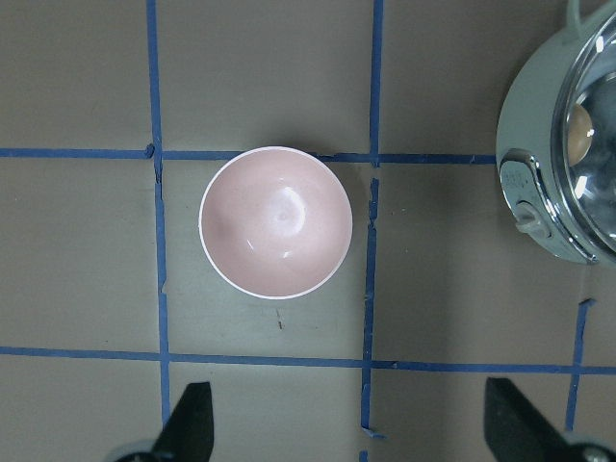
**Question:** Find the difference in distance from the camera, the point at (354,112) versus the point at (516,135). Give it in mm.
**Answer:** around 73 mm

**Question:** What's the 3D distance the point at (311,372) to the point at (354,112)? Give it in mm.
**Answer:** around 300 mm

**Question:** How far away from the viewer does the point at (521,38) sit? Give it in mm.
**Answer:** around 456 mm

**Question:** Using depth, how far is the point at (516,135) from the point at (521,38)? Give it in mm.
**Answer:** around 128 mm

